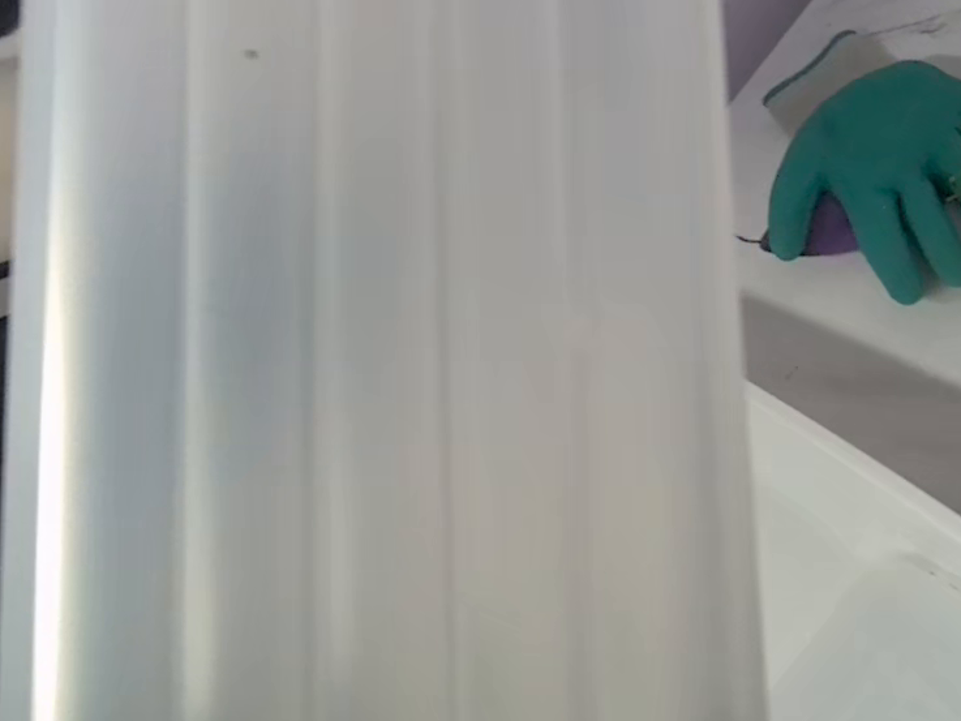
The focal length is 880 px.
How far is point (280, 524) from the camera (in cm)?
7.8
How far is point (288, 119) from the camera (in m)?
0.08
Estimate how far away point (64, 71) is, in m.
0.08
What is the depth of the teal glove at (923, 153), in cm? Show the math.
True size ≈ 11.3 cm
Endpoints: (879, 277), (951, 77)
Apparent size = √((951 − 879)² + (277 − 77)²) = 213 px
Distance = focal length × true size / apparent size = 880 × 11.3 / 213 = 46.7 cm
